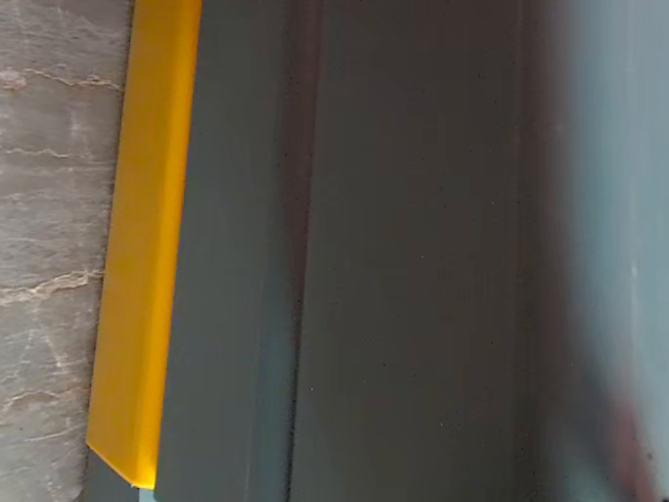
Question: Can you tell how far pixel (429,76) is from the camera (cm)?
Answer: Its depth is about 10.6 cm.

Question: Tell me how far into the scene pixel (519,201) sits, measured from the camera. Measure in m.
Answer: That's 0.086 m.

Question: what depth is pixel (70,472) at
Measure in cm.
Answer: Roughly 27.2 cm from the viewpoint.

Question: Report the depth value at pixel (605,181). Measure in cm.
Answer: The camera is 8.3 cm from pixel (605,181).

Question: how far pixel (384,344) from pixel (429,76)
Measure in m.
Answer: Approximately 0.042 m.

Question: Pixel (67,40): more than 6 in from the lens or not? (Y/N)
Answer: Y

